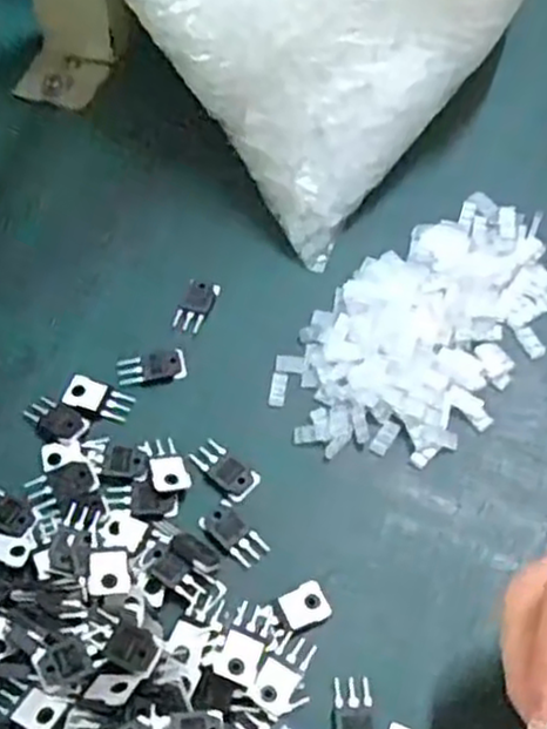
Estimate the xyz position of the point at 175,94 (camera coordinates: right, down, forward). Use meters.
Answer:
(-0.054, -0.145, 0.464)

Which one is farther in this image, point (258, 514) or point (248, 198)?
point (248, 198)

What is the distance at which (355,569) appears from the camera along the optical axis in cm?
33.4

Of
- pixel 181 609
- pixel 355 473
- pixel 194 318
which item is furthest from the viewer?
pixel 194 318

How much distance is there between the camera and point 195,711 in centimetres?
28.6

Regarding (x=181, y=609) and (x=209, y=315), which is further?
(x=209, y=315)

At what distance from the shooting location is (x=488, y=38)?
0.432 metres

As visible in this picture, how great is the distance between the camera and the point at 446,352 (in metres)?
0.383

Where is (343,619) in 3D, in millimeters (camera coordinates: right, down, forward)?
(28, 102, 322)

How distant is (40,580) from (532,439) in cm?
21.8

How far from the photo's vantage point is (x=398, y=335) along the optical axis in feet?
1.254

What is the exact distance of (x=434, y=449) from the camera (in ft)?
1.191

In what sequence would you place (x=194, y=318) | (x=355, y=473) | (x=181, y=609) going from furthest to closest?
1. (x=194, y=318)
2. (x=355, y=473)
3. (x=181, y=609)

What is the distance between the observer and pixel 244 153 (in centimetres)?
43.0

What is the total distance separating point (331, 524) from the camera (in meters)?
0.345

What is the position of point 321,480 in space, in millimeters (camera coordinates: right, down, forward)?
(20, 51, 357)

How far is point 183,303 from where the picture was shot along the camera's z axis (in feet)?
1.330

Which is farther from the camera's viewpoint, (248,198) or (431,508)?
(248,198)

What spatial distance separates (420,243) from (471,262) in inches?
1.12

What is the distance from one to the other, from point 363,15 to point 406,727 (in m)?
0.306

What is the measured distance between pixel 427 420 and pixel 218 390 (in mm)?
95

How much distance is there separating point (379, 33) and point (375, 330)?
0.134 m

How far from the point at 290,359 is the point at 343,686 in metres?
0.151
